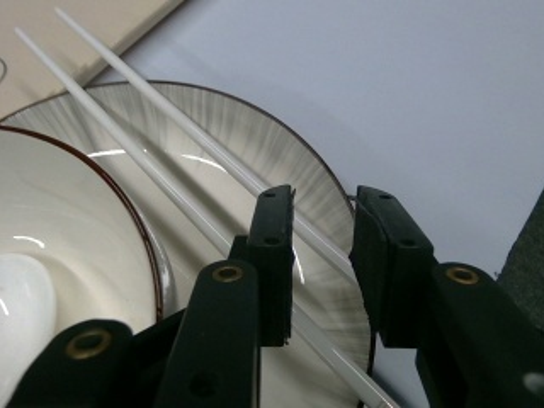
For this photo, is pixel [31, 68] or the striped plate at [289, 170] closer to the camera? Looks like the striped plate at [289, 170].
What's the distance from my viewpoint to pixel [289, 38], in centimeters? Pixel [289, 38] sits about 21.5cm away.
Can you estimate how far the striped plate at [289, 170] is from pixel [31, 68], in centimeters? Roughly 15.4cm.
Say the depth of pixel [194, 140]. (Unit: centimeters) Its depth is about 17.2cm.
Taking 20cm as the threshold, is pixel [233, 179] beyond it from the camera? no
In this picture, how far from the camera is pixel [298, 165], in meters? That's 0.155m.
